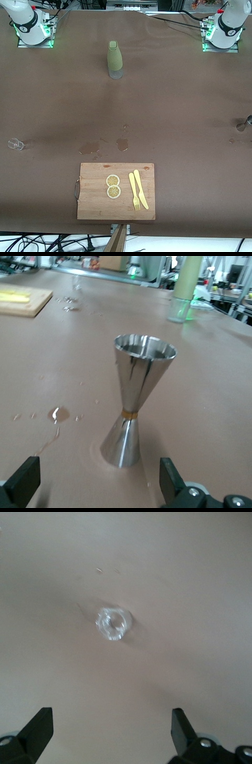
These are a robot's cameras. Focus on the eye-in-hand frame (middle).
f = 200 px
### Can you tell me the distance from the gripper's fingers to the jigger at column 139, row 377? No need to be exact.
8 centimeters

